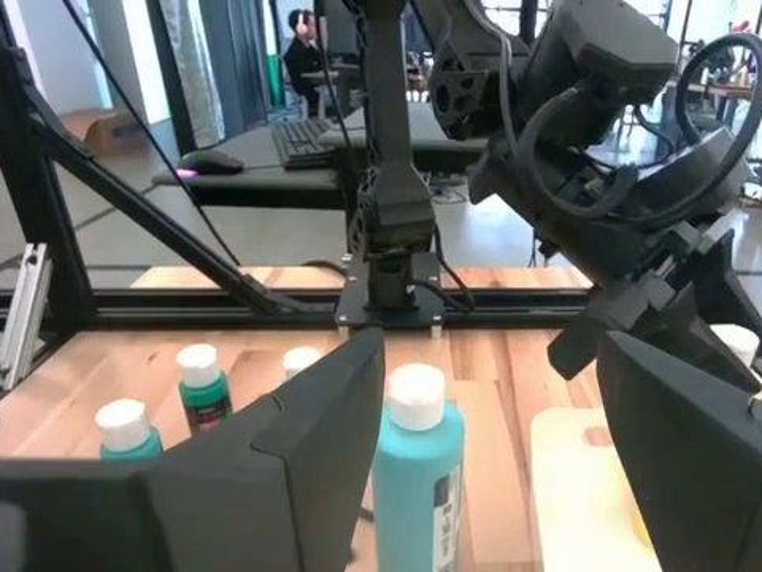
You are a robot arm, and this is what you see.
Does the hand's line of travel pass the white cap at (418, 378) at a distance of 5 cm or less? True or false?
False

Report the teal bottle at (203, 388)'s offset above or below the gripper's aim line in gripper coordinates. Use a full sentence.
The up/down move of the end effector in its own frame that lines it up with the teal bottle at (203, 388) is 5.8 in down.

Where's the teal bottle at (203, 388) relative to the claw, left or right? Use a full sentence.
With respect to the fingers, the teal bottle at (203, 388) is located on the left.

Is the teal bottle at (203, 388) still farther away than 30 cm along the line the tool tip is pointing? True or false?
False

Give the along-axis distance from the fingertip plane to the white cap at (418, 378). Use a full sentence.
Looking down the gripper's axis, the fingertips are behind the white cap at (418, 378) by 4.9 in.

